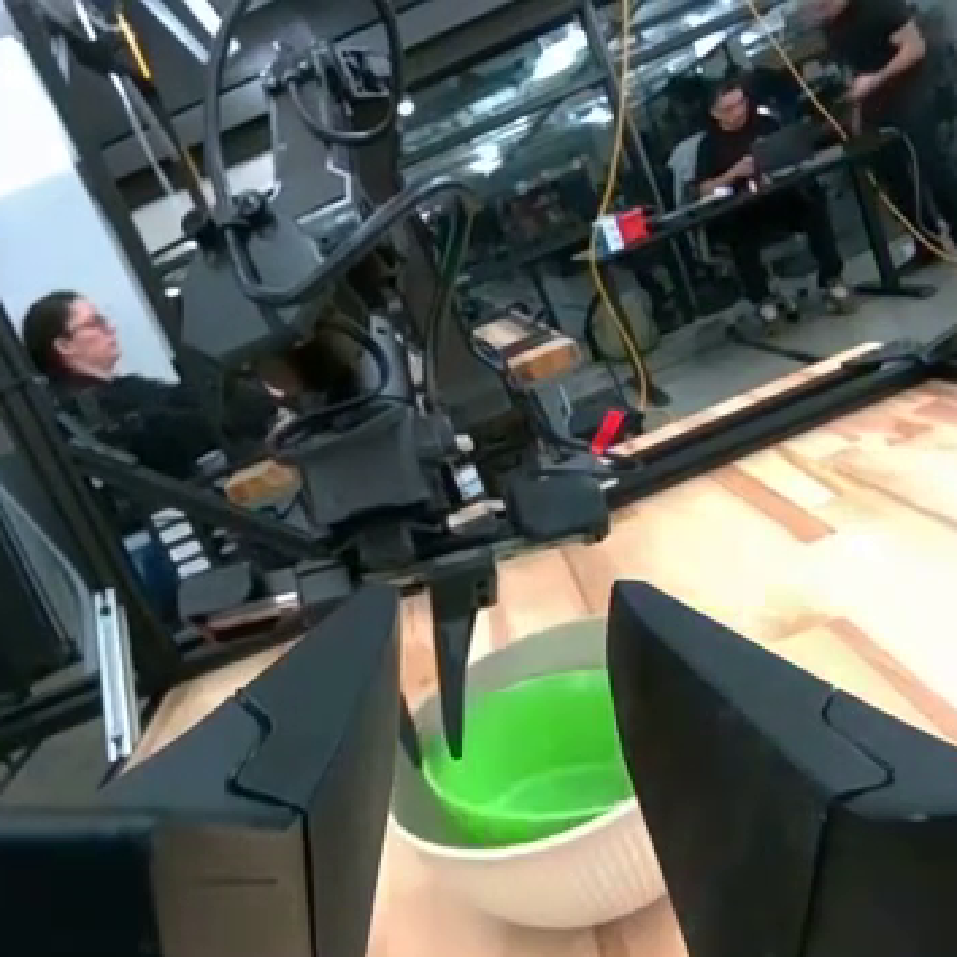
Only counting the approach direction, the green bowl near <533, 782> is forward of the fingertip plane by 23.6 centimetres.
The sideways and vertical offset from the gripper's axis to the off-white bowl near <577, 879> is 3.4 centimetres right and 16.4 centimetres down.
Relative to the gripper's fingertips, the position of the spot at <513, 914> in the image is lower.
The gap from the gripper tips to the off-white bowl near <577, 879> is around 20.9 centimetres.
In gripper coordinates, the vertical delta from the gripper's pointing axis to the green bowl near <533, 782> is 21.5 centimetres down.
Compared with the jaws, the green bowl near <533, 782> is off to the right.
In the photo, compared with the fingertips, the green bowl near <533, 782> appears lower.
